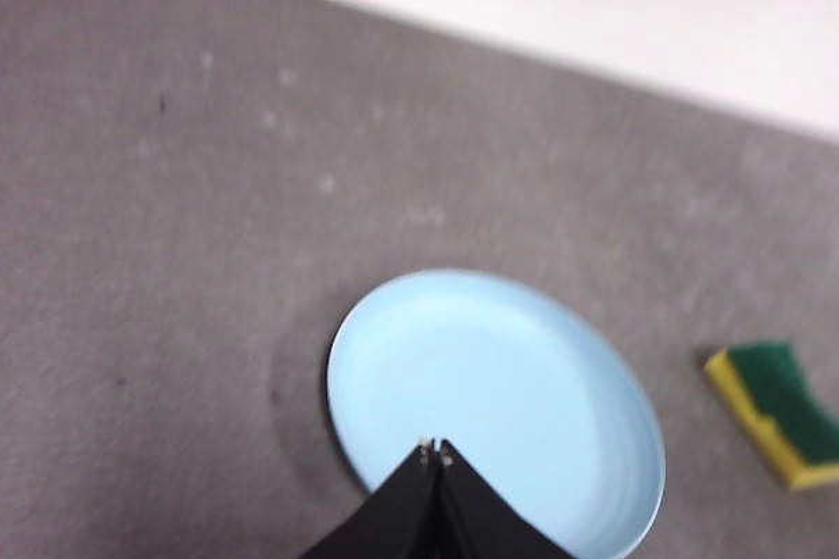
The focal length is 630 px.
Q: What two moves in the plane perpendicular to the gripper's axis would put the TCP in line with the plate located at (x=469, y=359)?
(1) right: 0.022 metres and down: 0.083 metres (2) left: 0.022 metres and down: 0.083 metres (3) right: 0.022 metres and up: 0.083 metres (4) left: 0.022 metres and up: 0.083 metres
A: (1)
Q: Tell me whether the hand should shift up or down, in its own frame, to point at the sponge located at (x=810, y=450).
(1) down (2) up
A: (1)
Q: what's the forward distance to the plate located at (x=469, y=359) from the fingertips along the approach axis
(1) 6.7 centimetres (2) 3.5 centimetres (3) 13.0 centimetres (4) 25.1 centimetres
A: (4)
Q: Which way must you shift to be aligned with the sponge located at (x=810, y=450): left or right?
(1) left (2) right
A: (2)
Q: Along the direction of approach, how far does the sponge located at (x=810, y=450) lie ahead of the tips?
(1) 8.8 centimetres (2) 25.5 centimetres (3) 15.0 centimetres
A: (2)
